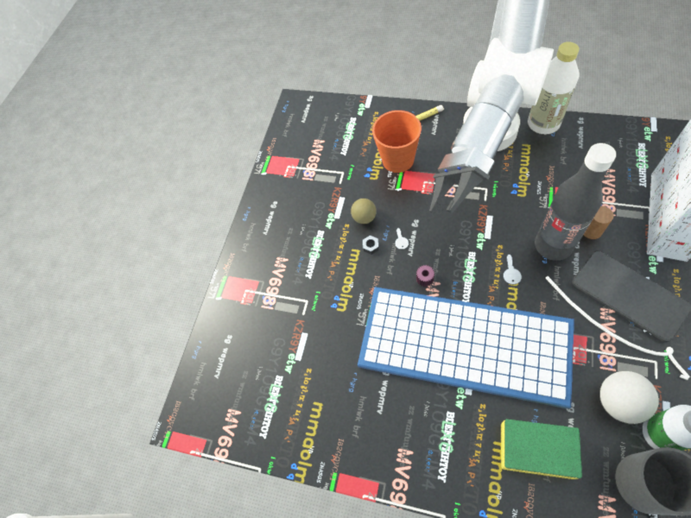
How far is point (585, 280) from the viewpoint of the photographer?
751 mm

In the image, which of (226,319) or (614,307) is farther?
(226,319)

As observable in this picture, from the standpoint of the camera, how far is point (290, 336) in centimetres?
78.0

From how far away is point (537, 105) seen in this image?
850 millimetres

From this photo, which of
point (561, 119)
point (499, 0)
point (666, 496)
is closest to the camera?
point (666, 496)

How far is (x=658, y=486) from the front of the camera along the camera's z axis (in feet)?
2.040

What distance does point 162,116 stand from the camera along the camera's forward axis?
2.222 metres

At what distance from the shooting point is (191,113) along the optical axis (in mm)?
2206

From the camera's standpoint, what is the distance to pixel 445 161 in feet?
2.266

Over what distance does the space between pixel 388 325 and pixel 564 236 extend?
0.289 m

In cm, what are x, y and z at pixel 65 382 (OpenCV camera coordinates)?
(-97.5, 43.1, 170.0)

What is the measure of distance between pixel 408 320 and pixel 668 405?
0.370 m

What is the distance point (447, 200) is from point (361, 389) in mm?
358

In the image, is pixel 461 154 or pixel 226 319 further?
pixel 226 319

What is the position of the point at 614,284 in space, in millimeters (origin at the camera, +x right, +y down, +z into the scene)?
(408, 39, 742)

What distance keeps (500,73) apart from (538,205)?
259mm

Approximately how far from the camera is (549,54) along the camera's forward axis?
64.4cm
